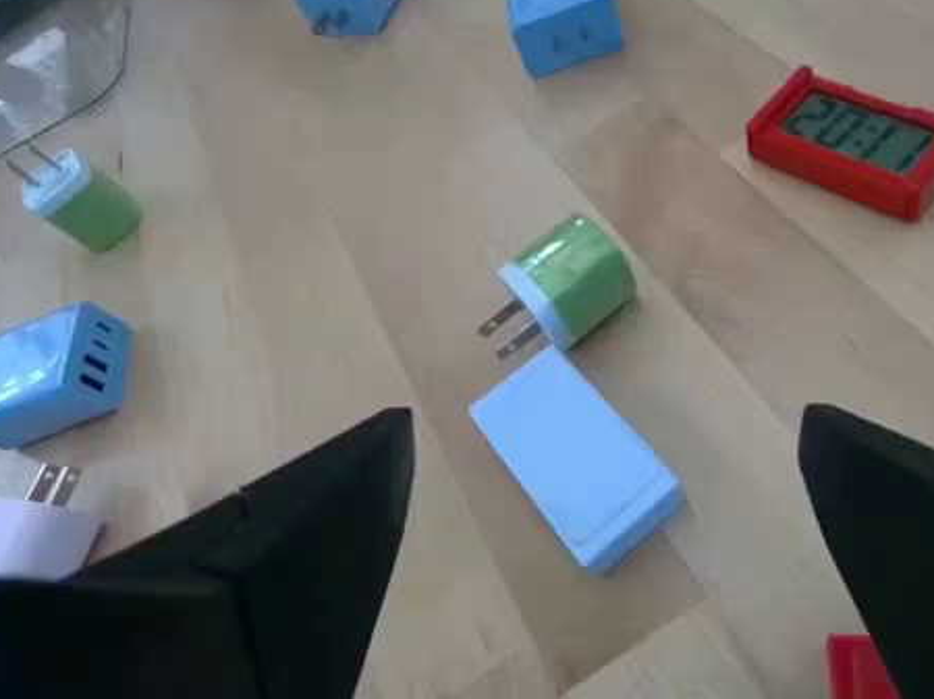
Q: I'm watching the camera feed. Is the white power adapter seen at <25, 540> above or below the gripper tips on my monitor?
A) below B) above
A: A) below
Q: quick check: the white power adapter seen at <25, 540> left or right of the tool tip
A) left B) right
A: A) left
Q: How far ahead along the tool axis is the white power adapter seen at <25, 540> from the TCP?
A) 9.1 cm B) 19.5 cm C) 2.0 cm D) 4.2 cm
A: A) 9.1 cm
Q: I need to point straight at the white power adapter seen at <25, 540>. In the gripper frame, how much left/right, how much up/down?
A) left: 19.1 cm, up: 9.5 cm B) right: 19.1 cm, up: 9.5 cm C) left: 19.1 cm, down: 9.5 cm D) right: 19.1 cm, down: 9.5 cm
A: C) left: 19.1 cm, down: 9.5 cm
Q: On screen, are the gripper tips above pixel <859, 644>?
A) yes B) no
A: A) yes
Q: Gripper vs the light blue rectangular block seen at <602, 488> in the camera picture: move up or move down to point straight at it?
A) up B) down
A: B) down
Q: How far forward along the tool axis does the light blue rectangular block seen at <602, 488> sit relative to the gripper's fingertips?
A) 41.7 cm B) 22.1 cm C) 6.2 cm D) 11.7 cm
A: C) 6.2 cm
